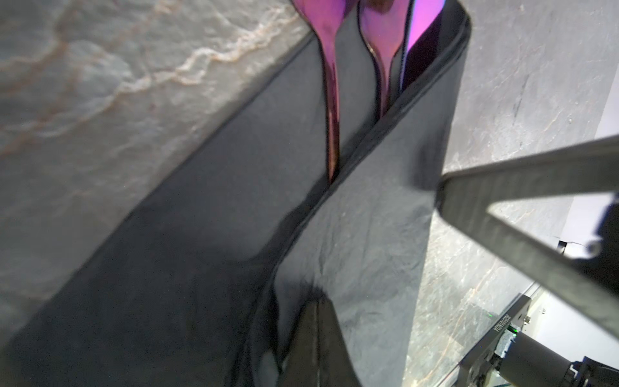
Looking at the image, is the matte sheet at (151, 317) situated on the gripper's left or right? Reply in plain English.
Confirmed: left.

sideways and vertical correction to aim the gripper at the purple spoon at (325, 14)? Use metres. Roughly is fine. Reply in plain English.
Move the gripper 0.00 m to the right and 0.10 m up.

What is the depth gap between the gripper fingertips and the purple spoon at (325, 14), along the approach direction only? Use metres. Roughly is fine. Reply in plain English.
Roughly 0.02 m.

